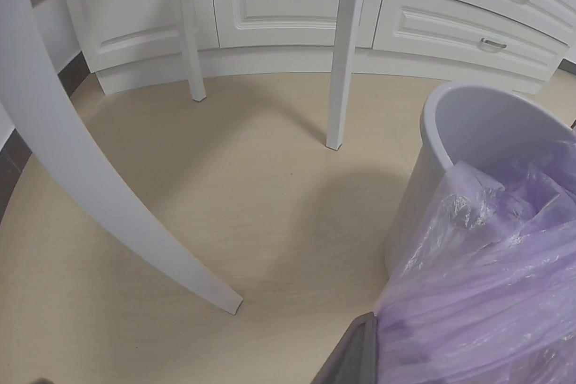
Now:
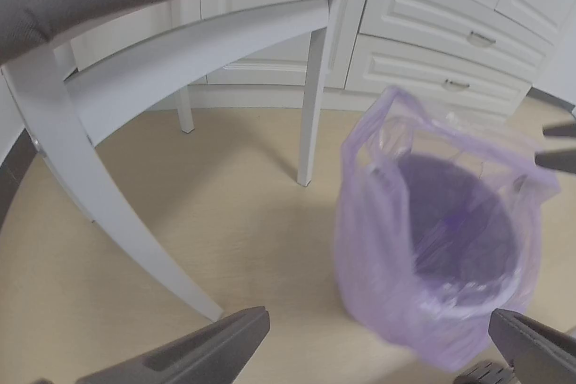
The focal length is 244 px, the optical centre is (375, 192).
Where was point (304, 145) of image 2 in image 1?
[337, 96]
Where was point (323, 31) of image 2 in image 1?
out of view
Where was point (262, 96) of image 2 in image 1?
[281, 59]
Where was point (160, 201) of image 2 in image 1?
[168, 173]
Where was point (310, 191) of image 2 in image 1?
[343, 155]
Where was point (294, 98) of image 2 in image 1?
[319, 60]
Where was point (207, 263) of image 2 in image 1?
[222, 241]
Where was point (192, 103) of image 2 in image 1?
[204, 71]
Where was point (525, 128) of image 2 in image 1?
[559, 98]
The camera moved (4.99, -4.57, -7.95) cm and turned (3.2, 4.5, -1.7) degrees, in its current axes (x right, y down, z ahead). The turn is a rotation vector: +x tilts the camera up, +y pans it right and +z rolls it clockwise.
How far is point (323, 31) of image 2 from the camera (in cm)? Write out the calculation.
Match in image 1: out of view, so can't triangulate
Depth by eye ≈ 30.4 cm
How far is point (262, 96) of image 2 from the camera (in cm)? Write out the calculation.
Match in image 1: (281, 59)
Lens distortion: too large to triangulate
Depth by eye ≈ 65.9 cm
